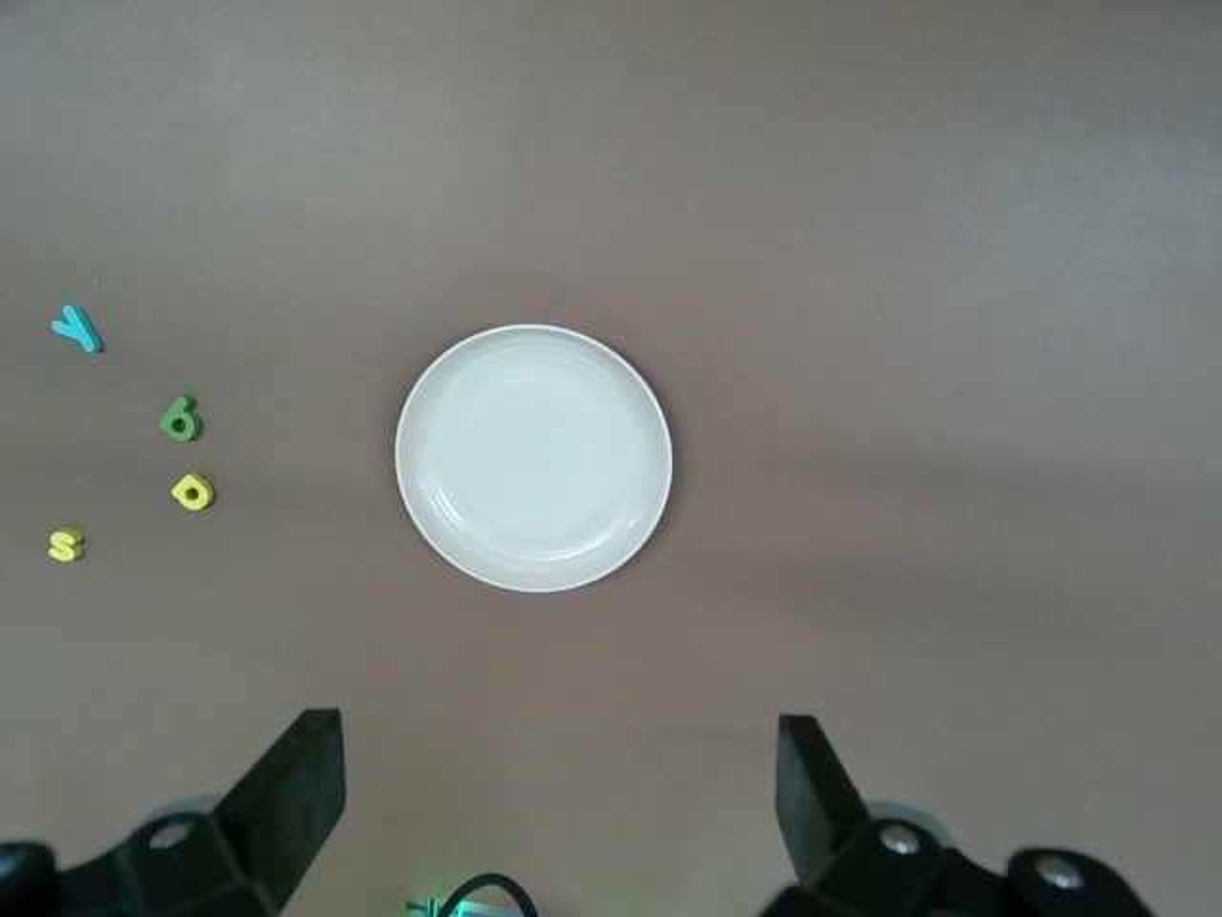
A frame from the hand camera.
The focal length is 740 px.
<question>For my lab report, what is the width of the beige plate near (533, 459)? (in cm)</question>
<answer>roughly 20.1 centimeters</answer>
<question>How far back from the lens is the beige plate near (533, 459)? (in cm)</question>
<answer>The depth is 54.9 centimeters.</answer>
